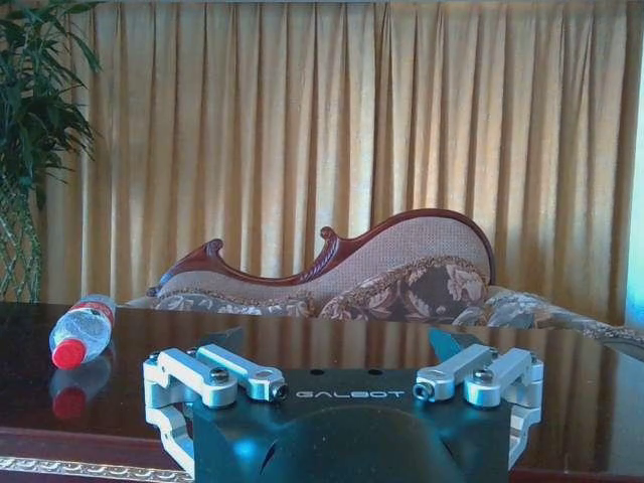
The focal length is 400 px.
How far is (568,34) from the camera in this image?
2369 mm

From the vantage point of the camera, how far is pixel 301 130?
2.45 meters

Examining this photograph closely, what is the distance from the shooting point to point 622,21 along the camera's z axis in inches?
92.51

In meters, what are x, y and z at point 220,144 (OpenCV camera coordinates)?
(-0.616, -0.630, 2.492)

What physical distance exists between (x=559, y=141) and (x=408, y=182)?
3.103ft

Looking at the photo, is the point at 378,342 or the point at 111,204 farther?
the point at 111,204

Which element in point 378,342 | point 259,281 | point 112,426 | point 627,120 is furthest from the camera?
point 627,120

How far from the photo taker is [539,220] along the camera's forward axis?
7.949 ft

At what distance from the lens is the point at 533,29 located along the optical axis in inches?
93.69

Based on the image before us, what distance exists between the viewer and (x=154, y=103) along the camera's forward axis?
98.56 inches

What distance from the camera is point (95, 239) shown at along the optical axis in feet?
8.41

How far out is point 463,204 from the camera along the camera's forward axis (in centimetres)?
245.2

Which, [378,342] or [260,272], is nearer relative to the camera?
[378,342]

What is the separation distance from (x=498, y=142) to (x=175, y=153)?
2.02 meters

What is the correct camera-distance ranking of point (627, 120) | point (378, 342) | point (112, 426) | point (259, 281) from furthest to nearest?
point (627, 120), point (259, 281), point (378, 342), point (112, 426)

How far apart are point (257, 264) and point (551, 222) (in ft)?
6.06

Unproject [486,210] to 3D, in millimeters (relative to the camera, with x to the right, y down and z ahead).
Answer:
(1043, -205, 2437)

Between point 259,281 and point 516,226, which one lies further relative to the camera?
point 516,226

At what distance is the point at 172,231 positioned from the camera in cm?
254.3

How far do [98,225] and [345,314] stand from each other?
72.72 inches

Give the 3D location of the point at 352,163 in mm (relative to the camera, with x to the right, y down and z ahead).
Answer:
(213, -496, 2438)

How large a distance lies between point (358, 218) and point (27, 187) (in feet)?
5.79

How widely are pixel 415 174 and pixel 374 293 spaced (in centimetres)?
108.5
